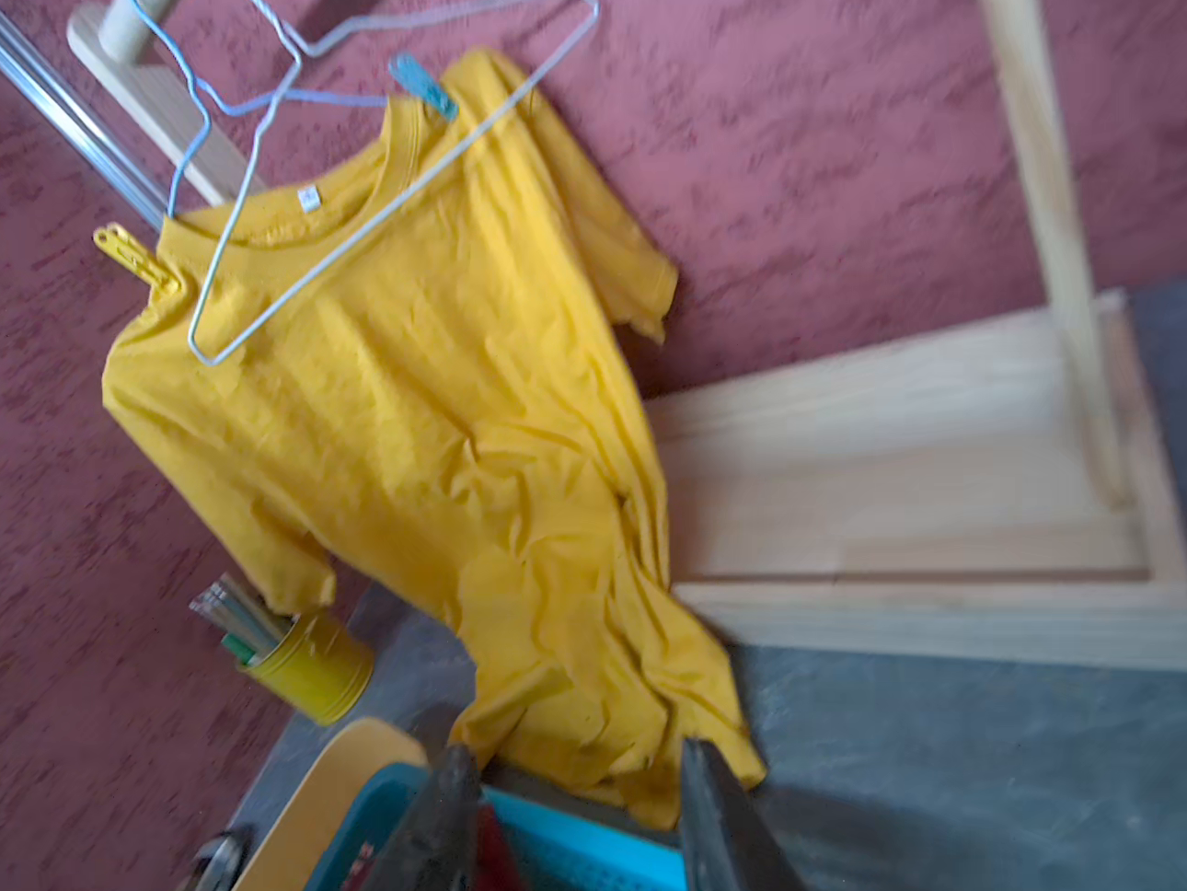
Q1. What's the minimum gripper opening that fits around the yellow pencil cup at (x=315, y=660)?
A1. 10.8 cm

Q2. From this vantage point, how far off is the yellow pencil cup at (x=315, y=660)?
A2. 68.1 cm

